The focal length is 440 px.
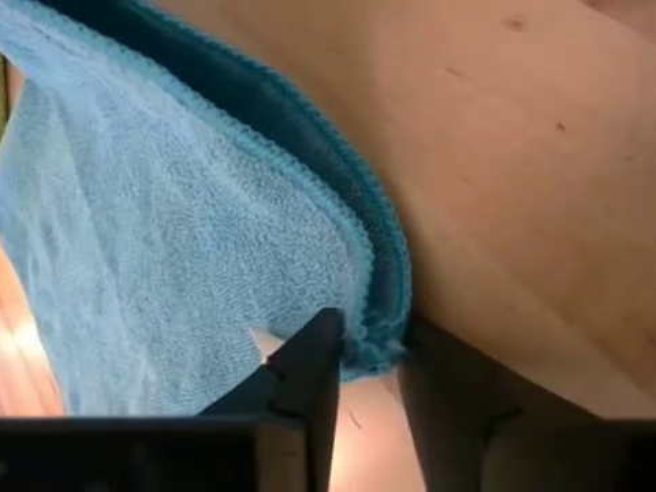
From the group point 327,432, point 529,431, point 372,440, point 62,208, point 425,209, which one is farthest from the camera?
point 62,208

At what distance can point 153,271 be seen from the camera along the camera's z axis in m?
0.165

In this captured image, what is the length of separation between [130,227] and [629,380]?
0.163 m

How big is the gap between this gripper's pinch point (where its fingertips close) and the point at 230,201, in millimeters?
54

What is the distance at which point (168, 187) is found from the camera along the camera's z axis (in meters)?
0.148

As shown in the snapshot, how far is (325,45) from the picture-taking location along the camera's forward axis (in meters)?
0.103

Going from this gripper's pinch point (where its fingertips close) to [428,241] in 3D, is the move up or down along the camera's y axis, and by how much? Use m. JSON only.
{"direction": "up", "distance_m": 0.021}

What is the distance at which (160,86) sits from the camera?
0.126 metres

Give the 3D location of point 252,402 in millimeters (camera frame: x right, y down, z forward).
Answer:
(-11, 22, 62)

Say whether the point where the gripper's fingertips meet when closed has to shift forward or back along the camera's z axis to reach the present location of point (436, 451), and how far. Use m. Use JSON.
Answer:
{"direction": "back", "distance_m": 0.033}

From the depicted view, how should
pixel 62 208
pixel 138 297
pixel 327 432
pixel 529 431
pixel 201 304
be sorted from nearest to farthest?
1. pixel 529 431
2. pixel 327 432
3. pixel 201 304
4. pixel 138 297
5. pixel 62 208

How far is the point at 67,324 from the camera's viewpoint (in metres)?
0.236

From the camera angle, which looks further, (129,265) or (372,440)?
(129,265)

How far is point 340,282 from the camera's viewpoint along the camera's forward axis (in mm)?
107

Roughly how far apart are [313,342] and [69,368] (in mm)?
221

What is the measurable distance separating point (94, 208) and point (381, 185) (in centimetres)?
14.3

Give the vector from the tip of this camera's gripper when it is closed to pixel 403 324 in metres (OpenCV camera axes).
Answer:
(0.006, -0.003, -0.013)

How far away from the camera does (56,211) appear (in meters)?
0.218

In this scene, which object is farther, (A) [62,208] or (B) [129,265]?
(A) [62,208]

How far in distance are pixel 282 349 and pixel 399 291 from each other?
30 millimetres

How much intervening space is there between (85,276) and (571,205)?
208mm

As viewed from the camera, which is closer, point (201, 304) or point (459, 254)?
point (459, 254)

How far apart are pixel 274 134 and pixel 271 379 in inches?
2.64

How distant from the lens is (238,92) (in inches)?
4.69

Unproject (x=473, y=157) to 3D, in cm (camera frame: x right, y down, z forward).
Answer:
(2.8, -1.7, 8.5)

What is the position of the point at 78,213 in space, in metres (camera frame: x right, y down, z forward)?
(-0.114, -0.015, 0.201)

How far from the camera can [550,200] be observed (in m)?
0.078
